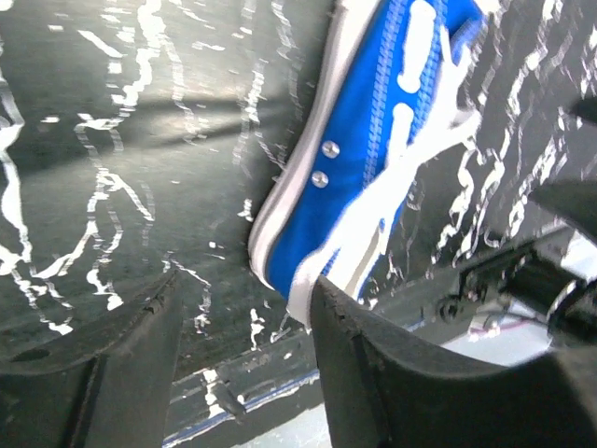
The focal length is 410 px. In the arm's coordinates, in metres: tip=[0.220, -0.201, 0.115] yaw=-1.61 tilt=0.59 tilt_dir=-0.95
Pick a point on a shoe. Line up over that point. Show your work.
Shoe: at (385, 120)
Where the gripper would land: (163, 179)
Offset right in the picture ≈ 0.106 m
Offset up in the picture ≈ 0.033 m
Picture right, in the arm's axes = (cos(yaw), sin(yaw)) = (cos(-1.61), sin(-1.61)) = (-0.039, -0.999)
Picture up, in the arm's axes = (-sin(yaw), cos(yaw)) = (0.999, -0.039)
Move = offset right × picture right + offset up × picture up = 0.106 × (-0.039, -0.999) + 0.033 × (0.999, -0.039) = (0.029, -0.107) m
Target = tip + move = (0.220, -0.201) + (0.029, -0.107) = (0.249, -0.308) m
Length of the move = √(0.029² + (-0.107)²) = 0.111 m
Lined up before moving (within 0.02 m)? 0.111 ≥ 0.02, so no
